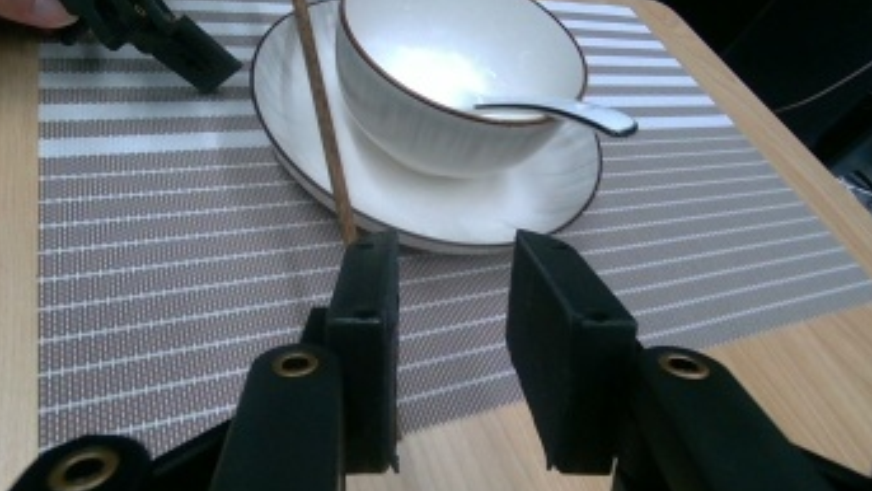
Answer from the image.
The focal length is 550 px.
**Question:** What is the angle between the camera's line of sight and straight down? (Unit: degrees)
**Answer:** 42

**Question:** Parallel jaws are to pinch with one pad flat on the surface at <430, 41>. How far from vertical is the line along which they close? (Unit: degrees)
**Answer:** 40

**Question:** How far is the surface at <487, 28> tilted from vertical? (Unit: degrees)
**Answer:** 39

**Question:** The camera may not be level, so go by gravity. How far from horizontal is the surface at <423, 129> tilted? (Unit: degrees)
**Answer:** 84

